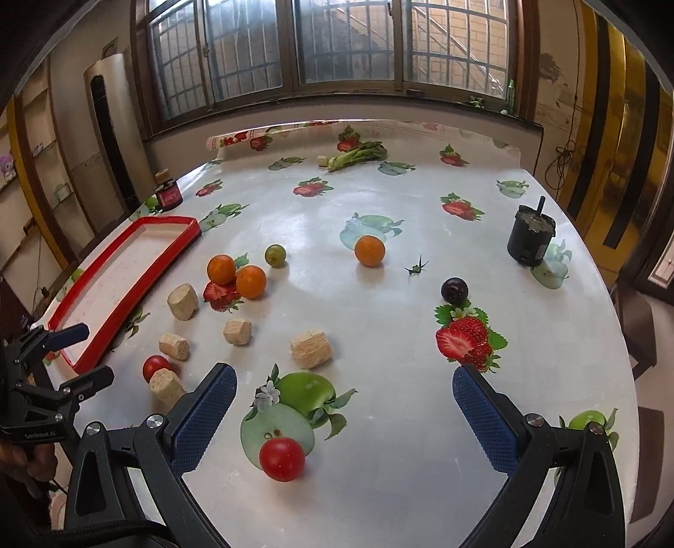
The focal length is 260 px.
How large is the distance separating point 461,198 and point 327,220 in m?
0.243

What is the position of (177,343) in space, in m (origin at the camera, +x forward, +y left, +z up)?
(0.205, 0.156, -0.050)

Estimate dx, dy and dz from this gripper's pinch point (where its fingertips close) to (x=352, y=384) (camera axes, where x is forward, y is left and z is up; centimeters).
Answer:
(7.1, -0.6, -3.9)

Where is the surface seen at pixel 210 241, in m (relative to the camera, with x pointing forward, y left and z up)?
(0.353, 0.202, 0.075)

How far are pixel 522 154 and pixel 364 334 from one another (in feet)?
4.566

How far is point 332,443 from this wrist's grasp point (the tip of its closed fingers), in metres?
0.085

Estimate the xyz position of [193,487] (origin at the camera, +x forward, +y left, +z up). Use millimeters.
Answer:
(134, 119, -155)

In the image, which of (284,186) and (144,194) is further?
(144,194)

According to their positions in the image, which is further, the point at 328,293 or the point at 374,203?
the point at 374,203

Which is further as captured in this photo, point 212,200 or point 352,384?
point 212,200

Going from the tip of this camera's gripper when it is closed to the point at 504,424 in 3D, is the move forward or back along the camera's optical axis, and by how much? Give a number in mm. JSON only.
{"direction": "back", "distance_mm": 66}

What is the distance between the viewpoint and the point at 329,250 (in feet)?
1.040

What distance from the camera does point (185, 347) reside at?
0.215m

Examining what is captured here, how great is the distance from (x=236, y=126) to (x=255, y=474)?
1.756 metres

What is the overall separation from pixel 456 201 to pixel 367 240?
225 mm

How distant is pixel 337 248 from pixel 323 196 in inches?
5.98

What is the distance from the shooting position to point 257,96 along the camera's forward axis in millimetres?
1227

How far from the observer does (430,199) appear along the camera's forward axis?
0.402 metres

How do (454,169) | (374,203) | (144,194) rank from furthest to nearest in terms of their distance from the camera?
(144,194) > (454,169) > (374,203)

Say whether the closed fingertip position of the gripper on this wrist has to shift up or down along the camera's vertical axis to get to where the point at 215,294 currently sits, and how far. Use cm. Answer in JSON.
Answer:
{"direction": "up", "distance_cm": 3.1}

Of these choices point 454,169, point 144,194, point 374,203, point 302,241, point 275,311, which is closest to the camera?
point 275,311

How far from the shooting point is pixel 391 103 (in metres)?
1.035

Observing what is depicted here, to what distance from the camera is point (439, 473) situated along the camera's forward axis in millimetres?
143

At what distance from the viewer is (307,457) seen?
0.524ft

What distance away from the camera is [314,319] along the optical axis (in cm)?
24.7

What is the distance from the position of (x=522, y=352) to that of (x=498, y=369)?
36 mm

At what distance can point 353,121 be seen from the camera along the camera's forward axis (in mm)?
555
